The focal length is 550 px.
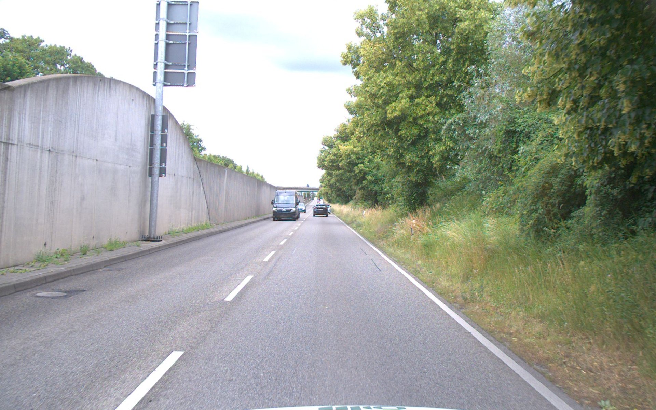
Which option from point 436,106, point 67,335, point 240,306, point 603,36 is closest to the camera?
point 603,36

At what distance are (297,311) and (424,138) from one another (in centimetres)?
1493

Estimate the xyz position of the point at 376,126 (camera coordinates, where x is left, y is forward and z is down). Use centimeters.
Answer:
(-176, 2238, -291)

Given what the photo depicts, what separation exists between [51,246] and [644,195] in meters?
11.9

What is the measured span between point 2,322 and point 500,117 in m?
12.5

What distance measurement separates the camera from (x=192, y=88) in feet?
61.9

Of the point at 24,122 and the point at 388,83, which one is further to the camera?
the point at 388,83

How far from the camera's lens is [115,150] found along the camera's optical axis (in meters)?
15.7

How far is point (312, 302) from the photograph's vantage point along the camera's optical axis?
854 cm

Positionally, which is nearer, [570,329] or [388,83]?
[570,329]

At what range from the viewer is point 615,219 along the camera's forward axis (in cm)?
877

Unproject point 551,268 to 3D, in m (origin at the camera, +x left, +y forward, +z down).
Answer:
(-3.57, 9.03, 1.04)

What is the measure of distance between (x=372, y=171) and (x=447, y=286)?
3014 centimetres

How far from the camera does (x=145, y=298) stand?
28.8 feet

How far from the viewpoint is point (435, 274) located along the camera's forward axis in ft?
38.6

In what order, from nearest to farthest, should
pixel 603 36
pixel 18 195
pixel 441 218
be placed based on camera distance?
pixel 603 36 < pixel 18 195 < pixel 441 218

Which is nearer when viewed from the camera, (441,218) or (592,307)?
(592,307)

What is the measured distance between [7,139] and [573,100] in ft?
31.7

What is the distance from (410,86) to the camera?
2201 centimetres

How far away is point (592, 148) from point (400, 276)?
615 centimetres

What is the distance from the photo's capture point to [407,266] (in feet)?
44.7

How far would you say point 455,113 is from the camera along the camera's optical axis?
21.1 metres

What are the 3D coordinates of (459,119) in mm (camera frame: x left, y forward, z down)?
(-4162, 18250, -2601)
